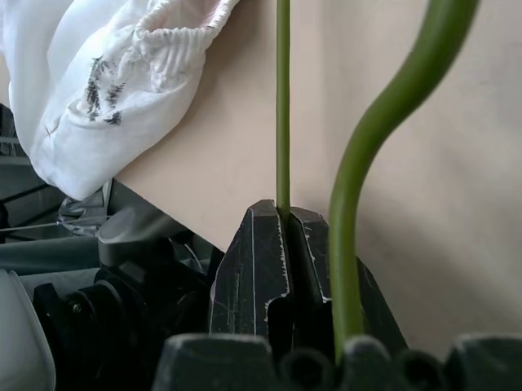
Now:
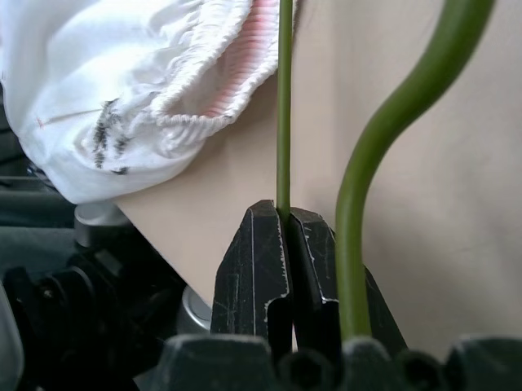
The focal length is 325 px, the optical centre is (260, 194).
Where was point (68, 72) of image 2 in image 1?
[65, 71]
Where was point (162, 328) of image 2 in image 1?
[196, 330]
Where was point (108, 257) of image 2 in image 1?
[131, 266]
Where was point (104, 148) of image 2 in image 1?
[98, 107]
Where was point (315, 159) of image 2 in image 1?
[307, 40]
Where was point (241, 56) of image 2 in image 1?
out of view
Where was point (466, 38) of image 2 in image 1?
on the gripper
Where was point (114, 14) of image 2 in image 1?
out of view
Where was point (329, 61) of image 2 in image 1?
out of view
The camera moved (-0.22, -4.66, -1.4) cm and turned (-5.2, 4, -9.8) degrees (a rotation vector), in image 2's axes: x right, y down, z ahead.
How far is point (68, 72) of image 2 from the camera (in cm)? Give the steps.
Match in image 1: (65, 71)
Lens distortion: small
With the camera's turn undone = (65, 71) rotated by (5.2, -4, 9.8) degrees = (52, -7)
Shift in y = -7 - 72 = -79 px
Pixels from centre = -7 - 194 = -201 px
Depth = (focal length · move down - pixels from centre · move ahead) / shift = (325 · (-4.66) - (-201) · (-1.4)) / (-79) = (-1514.5 - 281.4) / (-79) = -1795.9 / (-79) = 22.7 cm
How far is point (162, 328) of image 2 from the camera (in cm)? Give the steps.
Match in image 1: (196, 330)
Lens distortion: small
With the camera's turn undone = (196, 330) rotated by (5.2, -4, 9.8) degrees = (155, 284)
Shift in y = 284 - 328 = -44 px
Pixels from centre = 284 - 194 = 90 px
Depth = (focal length · move down - pixels from centre · move ahead) / shift = (325 · (-4.66) - 90 · (-1.4)) / (-44) = (-1514.5 - (-126)) / (-44) = -1388.5 / (-44) = 31.6 cm
